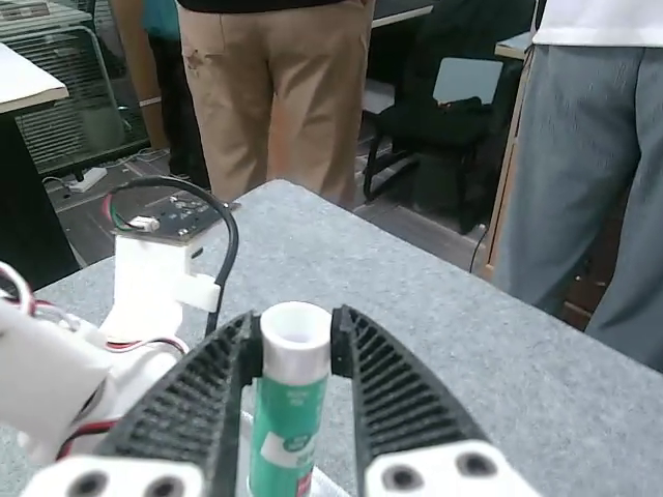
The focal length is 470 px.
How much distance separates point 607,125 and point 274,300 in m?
0.494

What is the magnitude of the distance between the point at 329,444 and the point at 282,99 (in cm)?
68.9

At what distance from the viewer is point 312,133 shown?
89.7cm

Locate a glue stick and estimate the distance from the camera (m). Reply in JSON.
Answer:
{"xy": [282, 415], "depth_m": 0.134}

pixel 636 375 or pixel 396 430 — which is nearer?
pixel 396 430

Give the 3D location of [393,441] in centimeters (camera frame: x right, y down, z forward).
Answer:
(1.0, 3.5, 8.4)

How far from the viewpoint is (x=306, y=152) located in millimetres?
921

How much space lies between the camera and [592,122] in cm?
62.7

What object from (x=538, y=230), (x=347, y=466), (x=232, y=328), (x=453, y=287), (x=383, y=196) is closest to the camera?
(x=232, y=328)

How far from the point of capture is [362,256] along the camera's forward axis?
1.774 ft

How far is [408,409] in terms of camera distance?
9.1 centimetres

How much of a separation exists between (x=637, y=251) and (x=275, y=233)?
1.705 feet

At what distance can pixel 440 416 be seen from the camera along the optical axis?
88 millimetres

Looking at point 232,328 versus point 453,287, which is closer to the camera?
point 232,328

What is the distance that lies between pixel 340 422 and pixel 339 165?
64.3 cm

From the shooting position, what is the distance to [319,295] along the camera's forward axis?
492 millimetres

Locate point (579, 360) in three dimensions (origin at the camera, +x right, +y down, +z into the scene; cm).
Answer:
(21.5, 10.0, 42.0)

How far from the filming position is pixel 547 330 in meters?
0.448
